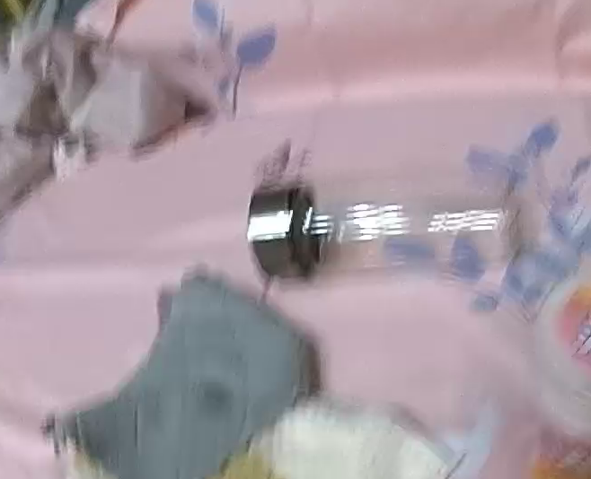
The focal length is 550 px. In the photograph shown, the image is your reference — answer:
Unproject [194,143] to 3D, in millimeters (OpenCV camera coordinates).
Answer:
(-103, -102, 569)

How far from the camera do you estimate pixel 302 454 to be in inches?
9.76

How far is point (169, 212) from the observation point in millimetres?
480

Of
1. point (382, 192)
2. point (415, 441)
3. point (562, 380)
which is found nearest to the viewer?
point (562, 380)

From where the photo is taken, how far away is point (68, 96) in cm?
58.9

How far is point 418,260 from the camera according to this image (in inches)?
14.02

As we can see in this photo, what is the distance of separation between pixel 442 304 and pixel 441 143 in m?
0.181

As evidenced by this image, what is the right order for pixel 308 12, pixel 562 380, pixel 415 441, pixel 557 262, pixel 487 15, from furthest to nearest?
pixel 308 12 > pixel 487 15 > pixel 557 262 > pixel 415 441 > pixel 562 380

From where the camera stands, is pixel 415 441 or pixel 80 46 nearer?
pixel 415 441

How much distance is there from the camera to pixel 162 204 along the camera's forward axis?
49.2cm

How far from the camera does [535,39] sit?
49.2 centimetres

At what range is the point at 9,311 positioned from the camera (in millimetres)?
441

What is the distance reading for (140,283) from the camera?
0.416 metres

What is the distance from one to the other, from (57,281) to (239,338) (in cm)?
22.0

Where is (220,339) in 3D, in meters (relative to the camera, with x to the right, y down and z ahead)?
(-0.044, 0.059, 0.322)

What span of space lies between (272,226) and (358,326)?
8.0 cm

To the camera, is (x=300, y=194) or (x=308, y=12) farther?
(x=308, y=12)

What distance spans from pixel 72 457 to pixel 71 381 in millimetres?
66

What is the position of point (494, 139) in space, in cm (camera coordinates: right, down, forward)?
(16.3, -8.8, 43.6)

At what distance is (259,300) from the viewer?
0.366 metres

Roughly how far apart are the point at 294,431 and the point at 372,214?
0.503 ft

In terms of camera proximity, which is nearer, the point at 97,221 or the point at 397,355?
the point at 397,355

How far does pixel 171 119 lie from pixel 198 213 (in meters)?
0.183
